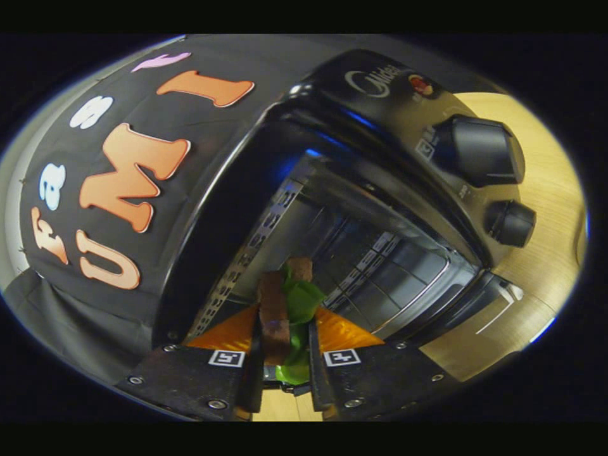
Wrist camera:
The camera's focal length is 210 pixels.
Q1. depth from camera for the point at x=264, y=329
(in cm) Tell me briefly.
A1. The camera sees the point at x=264, y=329 at a depth of 9.3 cm.

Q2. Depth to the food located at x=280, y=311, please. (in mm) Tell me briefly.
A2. The camera is separated from the food located at x=280, y=311 by 99 mm.

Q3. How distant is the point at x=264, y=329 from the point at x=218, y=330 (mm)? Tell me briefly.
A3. Taking depth into account, the point at x=218, y=330 and the point at x=264, y=329 are 25 mm apart.

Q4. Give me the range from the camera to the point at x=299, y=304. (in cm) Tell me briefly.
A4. The range from the camera to the point at x=299, y=304 is 10.8 cm.

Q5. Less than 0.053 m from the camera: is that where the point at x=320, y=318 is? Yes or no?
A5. No.

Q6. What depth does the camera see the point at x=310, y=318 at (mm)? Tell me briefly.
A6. The distance from the camera to the point at x=310, y=318 is 103 mm.

